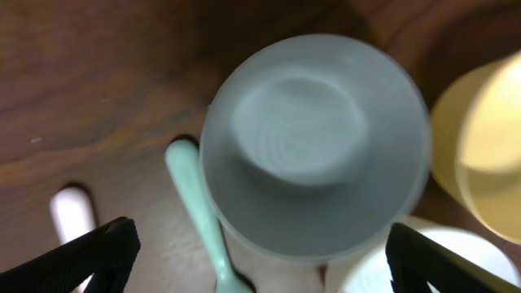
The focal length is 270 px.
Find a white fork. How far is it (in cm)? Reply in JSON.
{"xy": [74, 212], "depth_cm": 17.3}
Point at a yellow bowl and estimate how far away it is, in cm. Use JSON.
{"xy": [480, 146], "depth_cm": 18.9}
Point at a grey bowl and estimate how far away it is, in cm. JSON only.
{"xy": [313, 146], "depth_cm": 18.0}
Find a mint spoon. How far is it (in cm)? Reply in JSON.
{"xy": [204, 212], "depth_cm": 18.0}
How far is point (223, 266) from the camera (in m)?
0.190
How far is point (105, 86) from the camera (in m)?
0.164
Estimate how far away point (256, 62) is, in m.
0.158
